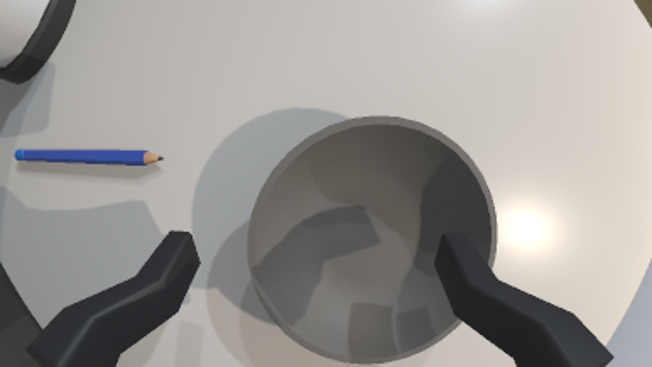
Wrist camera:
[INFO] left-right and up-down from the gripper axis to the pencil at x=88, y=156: Left: 115 millimeters and up: 24 millimeters.
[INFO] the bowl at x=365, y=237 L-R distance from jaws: Right: 20 millimeters.
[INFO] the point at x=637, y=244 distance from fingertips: 252 millimeters.
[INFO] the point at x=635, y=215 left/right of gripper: Right.
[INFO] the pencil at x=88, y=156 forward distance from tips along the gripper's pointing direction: 32 millimeters.
